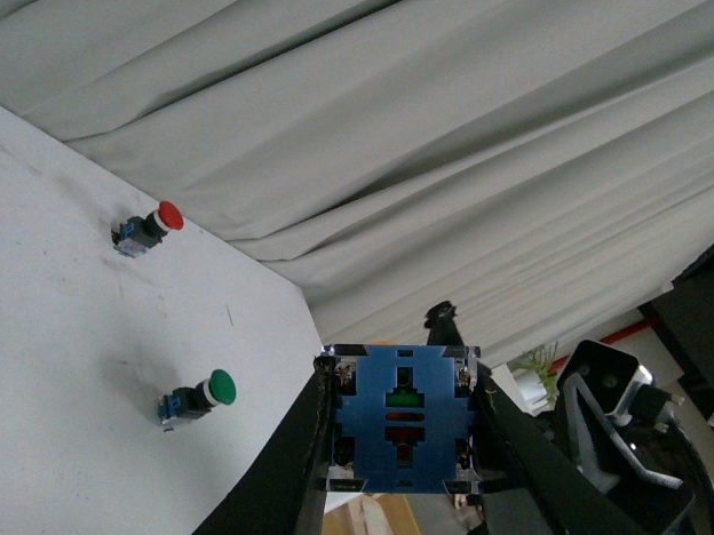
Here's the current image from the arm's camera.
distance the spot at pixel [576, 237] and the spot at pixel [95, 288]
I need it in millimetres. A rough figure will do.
Around 1164 mm, point to point.
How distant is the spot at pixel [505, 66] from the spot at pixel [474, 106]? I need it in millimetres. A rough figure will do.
Straight line: 69 mm.
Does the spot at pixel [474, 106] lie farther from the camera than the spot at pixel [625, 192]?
Nope.
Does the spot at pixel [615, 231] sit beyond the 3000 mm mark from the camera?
Nope.
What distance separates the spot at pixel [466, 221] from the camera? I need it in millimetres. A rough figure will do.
Its depth is about 1011 mm.
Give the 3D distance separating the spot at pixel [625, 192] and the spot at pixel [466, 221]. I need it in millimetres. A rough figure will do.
Around 427 mm, point to point.
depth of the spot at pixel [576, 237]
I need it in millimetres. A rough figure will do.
The camera is 1238 mm from the spot at pixel [576, 237].
